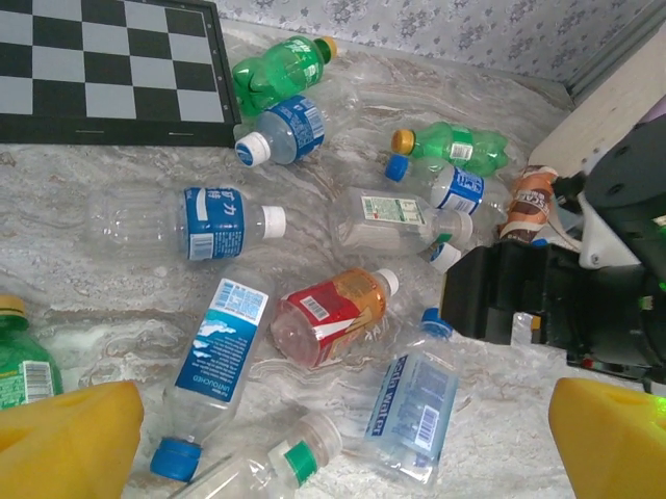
If a photographer sorted just the green bottle near (269, 78) and the blue-labelled bottle near (204, 390) into near and far layers, would the blue-labelled bottle near (204, 390) go in the background or the foreground? Answer: the foreground
Reading the image from its top edge downward, does the blue-labelled bottle near (204, 390) come before the green bottle near (269, 78)? Answer: no
